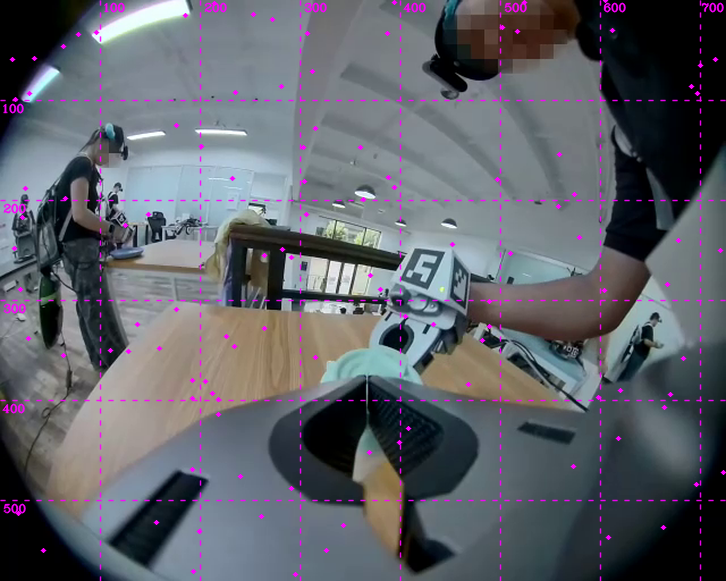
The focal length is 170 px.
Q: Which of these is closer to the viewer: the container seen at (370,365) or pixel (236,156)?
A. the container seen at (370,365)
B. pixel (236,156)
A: A. the container seen at (370,365)
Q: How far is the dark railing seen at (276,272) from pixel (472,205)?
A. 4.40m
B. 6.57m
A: B. 6.57m
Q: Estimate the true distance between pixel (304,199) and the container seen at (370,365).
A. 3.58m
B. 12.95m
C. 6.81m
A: C. 6.81m
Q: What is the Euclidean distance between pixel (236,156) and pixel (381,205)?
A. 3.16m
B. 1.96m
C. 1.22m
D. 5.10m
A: D. 5.10m
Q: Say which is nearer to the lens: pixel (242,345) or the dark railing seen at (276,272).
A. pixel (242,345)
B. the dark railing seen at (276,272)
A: A. pixel (242,345)
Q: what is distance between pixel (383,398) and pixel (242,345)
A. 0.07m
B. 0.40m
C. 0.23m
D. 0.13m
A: B. 0.40m
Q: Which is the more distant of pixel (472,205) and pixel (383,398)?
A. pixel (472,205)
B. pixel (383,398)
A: A. pixel (472,205)
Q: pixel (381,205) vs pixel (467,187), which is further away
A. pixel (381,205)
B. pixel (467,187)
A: A. pixel (381,205)
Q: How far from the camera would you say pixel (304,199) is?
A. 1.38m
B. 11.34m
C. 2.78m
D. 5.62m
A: D. 5.62m
